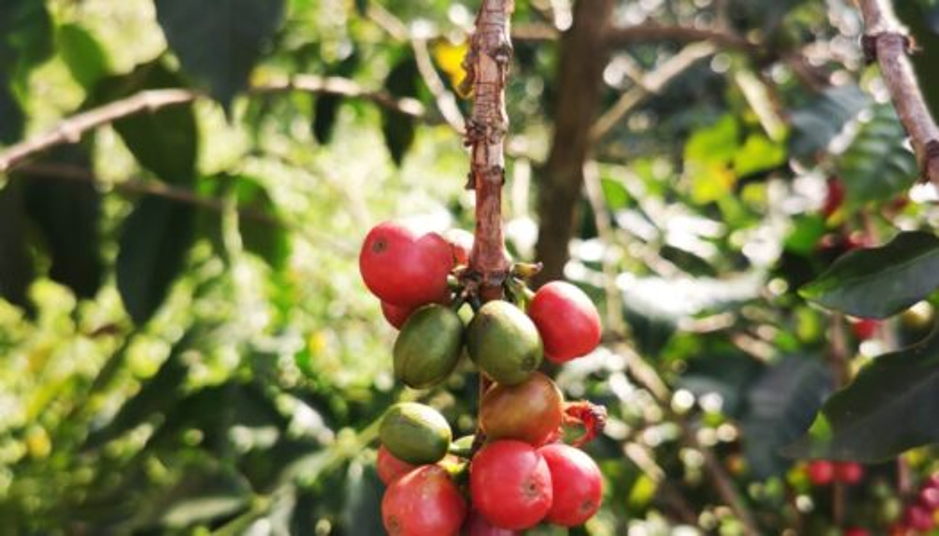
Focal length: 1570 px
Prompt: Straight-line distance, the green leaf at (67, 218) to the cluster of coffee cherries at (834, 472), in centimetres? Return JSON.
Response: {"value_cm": 34.6}

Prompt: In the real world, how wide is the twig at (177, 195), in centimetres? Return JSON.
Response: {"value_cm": 0.5}

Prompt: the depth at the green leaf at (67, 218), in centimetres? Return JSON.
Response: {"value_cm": 64.6}

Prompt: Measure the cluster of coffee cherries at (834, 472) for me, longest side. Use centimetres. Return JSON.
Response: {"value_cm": 2.5}

